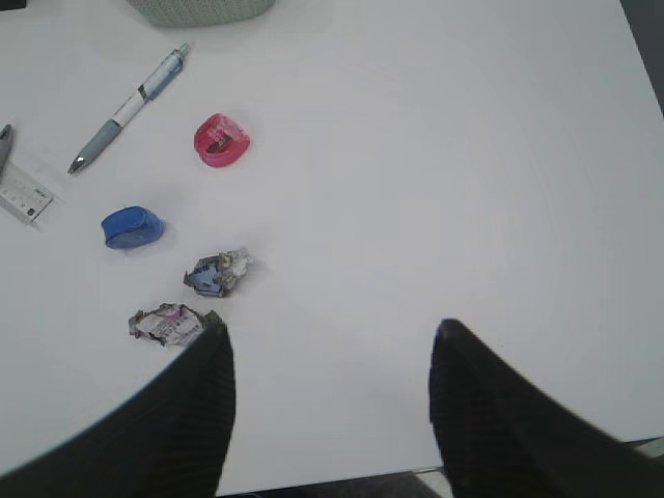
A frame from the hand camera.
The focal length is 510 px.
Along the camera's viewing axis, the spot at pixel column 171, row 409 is 0.081 meters out.
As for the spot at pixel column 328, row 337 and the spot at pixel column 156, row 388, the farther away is the spot at pixel column 328, row 337.
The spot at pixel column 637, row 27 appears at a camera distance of 0.476 meters.
